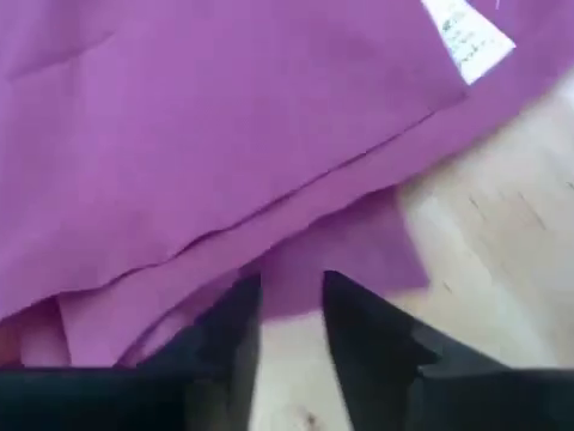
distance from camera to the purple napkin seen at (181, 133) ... 14 cm.
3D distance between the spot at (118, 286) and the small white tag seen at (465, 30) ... 15 cm.
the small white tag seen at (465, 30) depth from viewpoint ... 13 cm.
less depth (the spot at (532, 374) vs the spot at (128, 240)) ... The spot at (532, 374).
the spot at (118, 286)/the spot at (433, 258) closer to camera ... The spot at (433, 258).
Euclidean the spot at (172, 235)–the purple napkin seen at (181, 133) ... 4 cm.
